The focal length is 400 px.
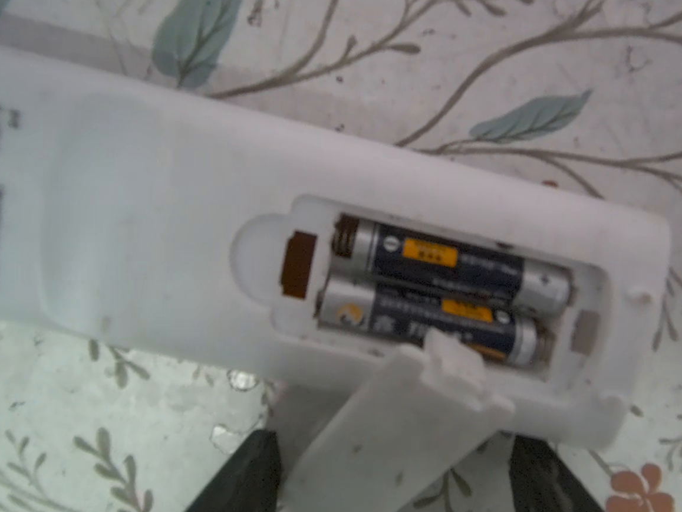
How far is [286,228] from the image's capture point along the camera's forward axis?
7.4cm

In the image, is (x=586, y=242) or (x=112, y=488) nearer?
(x=586, y=242)

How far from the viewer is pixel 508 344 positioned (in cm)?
7.3

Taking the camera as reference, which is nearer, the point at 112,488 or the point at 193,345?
the point at 193,345

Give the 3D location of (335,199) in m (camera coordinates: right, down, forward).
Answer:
(0.000, -0.010, 0.072)

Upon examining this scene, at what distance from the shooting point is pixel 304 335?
3.04 inches

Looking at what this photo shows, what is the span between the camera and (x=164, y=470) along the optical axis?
0.354 ft

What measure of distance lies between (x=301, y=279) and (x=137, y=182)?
3.3 centimetres

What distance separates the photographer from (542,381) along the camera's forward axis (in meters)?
0.07

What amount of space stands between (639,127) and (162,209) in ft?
0.34

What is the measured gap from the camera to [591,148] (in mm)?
84

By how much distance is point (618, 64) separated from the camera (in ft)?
0.26

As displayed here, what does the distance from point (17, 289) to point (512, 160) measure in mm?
102

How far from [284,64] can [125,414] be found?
0.09 metres

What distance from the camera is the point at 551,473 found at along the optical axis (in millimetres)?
74

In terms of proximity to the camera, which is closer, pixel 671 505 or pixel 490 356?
pixel 490 356

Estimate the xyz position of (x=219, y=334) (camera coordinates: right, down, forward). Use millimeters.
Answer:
(-22, 13, 78)

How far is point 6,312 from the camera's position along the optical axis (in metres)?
0.08

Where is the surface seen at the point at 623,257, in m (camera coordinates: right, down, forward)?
(0.052, 0.000, 0.065)

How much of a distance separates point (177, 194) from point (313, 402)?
0.06m

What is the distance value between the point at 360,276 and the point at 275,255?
1.6cm
